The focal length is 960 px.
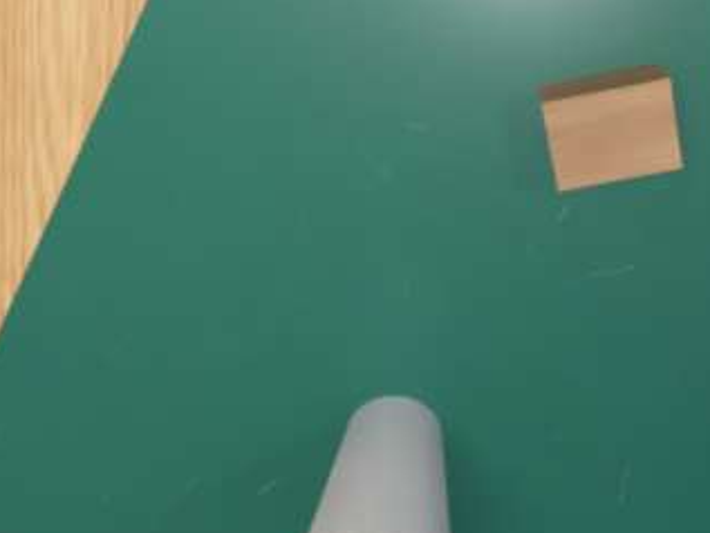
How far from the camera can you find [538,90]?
40.9 centimetres

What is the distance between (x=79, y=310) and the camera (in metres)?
0.491

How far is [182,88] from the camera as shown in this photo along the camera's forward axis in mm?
430

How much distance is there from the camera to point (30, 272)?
19.06 inches

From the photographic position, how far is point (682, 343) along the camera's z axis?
1.510ft

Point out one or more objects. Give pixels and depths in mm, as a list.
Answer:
- block (610,126): 388 mm
- cup (386,516): 407 mm

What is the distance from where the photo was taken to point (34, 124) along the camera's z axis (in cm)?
44.9

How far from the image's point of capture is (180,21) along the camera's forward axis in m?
0.415

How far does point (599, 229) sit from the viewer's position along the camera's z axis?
436 millimetres
